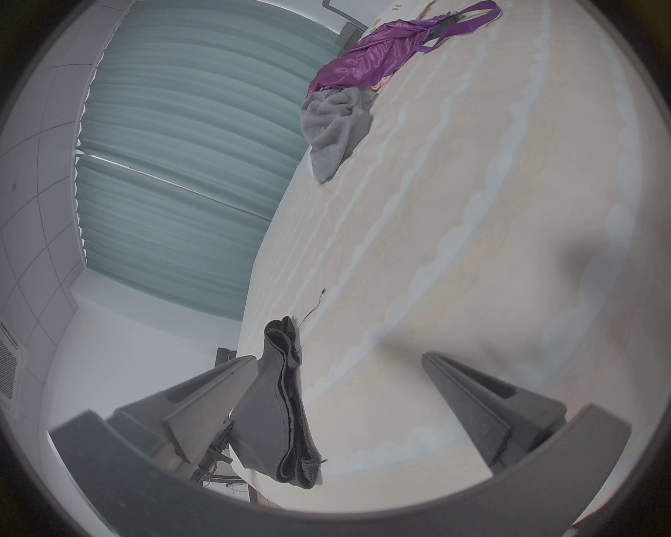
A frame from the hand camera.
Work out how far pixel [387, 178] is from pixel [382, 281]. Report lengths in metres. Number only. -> 0.111
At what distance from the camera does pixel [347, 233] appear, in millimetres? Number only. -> 211
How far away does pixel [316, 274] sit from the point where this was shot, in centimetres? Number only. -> 25.1
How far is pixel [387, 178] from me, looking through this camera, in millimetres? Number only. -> 175
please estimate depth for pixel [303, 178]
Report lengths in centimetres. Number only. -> 66.5
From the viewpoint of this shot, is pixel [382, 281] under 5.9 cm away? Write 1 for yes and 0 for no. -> 0
